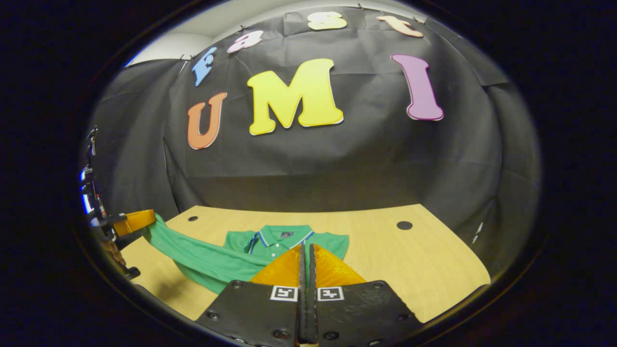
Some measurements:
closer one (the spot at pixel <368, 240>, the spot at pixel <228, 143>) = spot at pixel <368, 240>
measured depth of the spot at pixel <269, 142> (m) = 0.518
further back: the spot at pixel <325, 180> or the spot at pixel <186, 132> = spot at pixel <186, 132>
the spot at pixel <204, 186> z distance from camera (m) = 0.622
